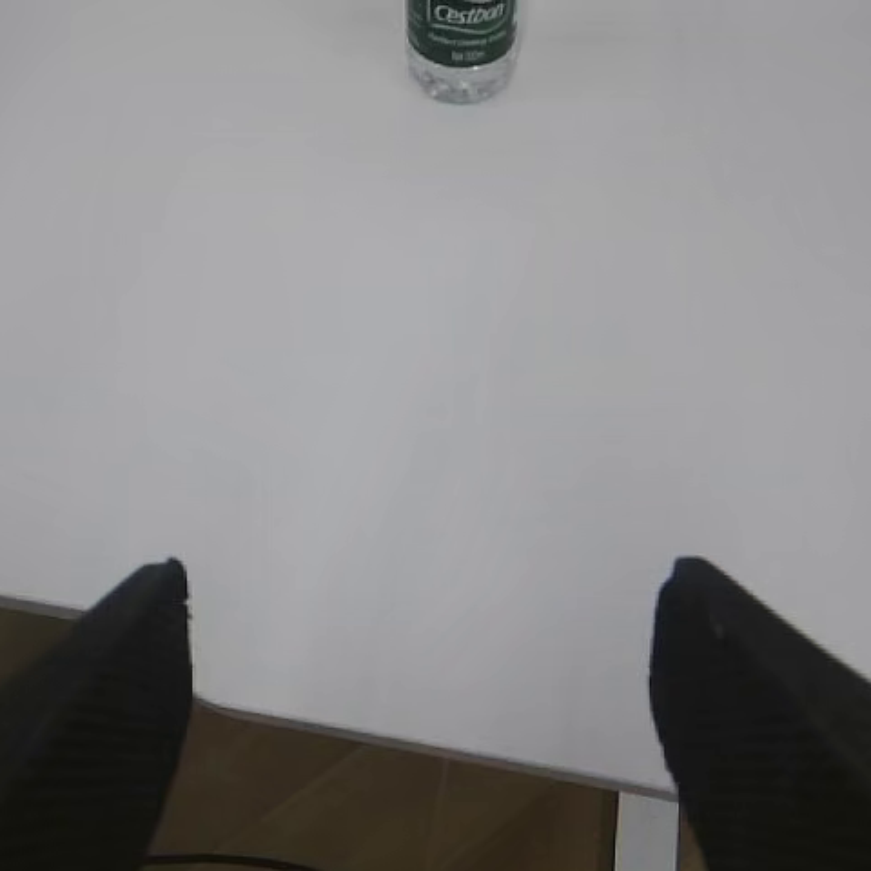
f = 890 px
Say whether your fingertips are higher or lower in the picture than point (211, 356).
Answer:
lower
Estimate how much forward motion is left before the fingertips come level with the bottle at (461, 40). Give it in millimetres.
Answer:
about 379 mm
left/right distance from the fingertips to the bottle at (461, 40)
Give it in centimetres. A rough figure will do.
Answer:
3 cm right
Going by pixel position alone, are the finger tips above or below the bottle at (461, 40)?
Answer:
below
